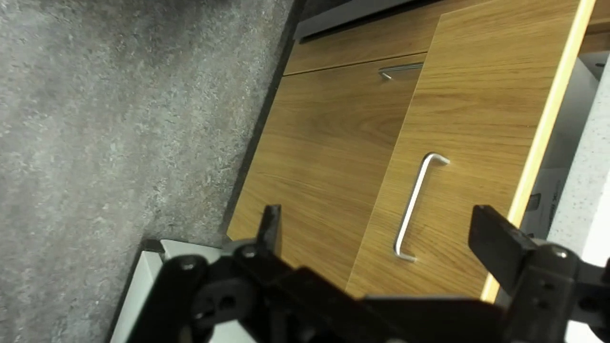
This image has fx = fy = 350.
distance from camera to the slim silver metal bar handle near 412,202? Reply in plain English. From the lens, the slim silver metal bar handle near 412,202 is about 0.334 metres away.
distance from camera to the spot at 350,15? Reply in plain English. From the lens, the spot at 350,15 is about 0.675 metres away.
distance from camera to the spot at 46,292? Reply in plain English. From the lens, the spot at 46,292 is about 0.825 metres away.
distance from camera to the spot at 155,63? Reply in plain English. From the lens, the spot at 155,63 is about 0.860 metres away.
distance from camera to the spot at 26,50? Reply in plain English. From the lens, the spot at 26,50 is about 0.751 metres away.
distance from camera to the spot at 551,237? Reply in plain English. From the lens, the spot at 551,237 is about 0.304 metres away.
